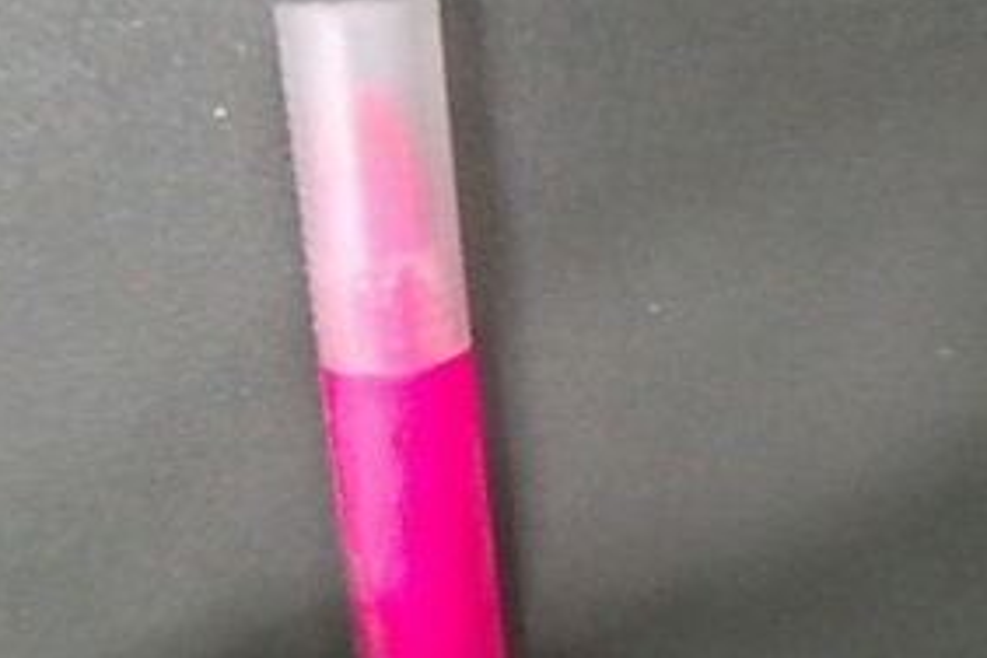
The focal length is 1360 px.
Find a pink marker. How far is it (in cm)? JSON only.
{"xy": [407, 582], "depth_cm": 14.1}
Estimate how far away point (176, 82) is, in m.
0.137
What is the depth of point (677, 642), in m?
0.155
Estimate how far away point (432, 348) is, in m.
0.138
